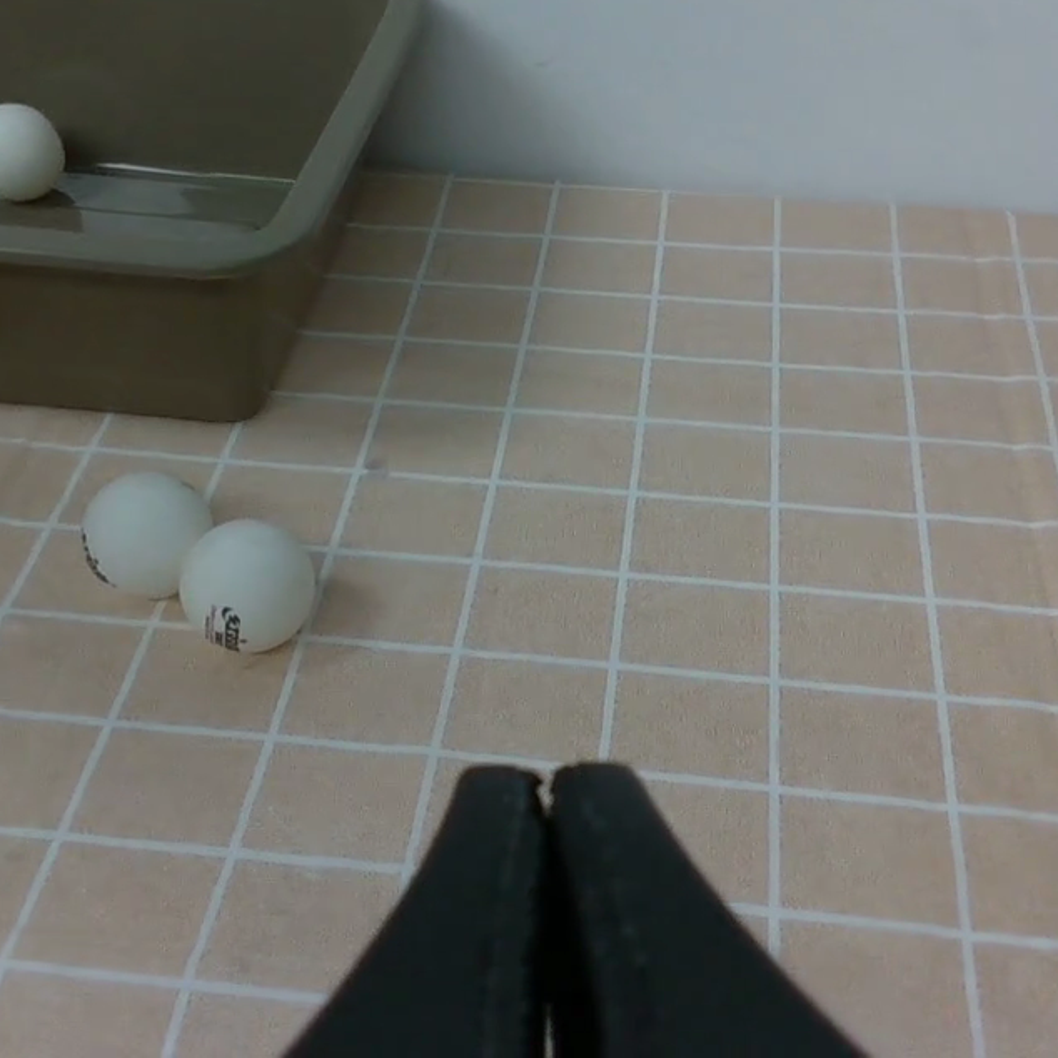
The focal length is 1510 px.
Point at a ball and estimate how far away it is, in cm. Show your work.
Pixel: (244, 568)
Opposite edges: (200, 538), (295, 632)
Size in pixels = √((295 − 200)² + (632 − 538)²) = 134 px
Real size ≈ 3.9 cm
Depth = focal length × real size ÷ size in pixels = 1510 × 3.9 ÷ 134 = 43.9 cm
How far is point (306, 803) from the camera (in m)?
0.422
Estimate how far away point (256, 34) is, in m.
0.628
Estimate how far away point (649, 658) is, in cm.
45.8
